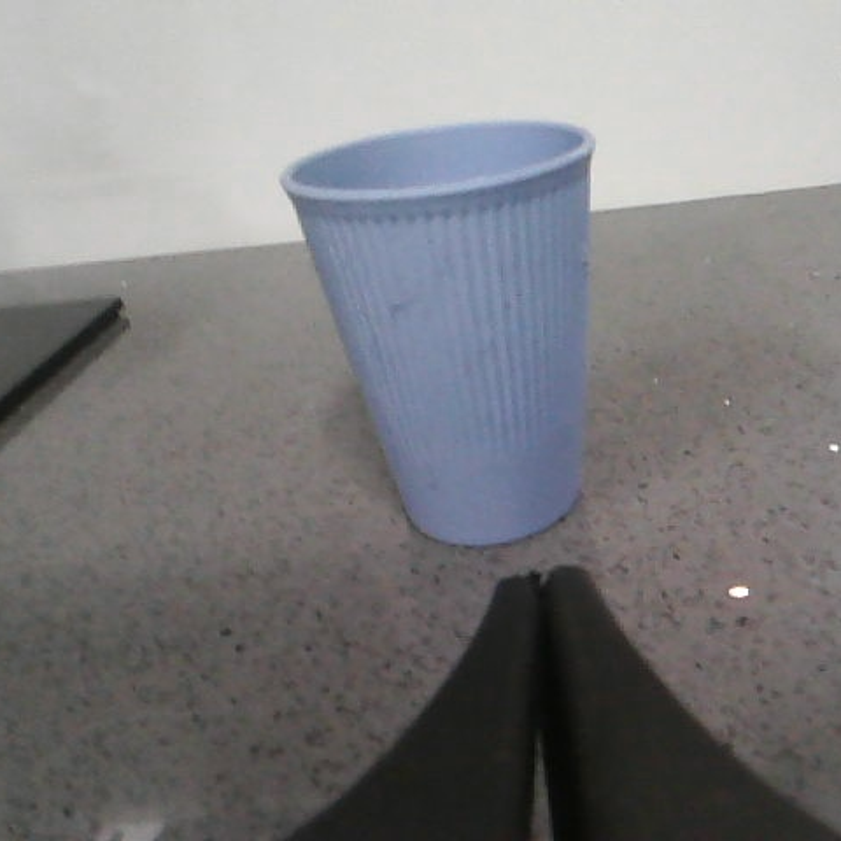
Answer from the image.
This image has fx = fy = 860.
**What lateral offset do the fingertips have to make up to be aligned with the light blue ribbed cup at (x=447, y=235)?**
left by 22 mm

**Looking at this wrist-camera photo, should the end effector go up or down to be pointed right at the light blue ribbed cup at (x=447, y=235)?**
up

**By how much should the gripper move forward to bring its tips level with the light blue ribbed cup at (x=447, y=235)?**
99 mm

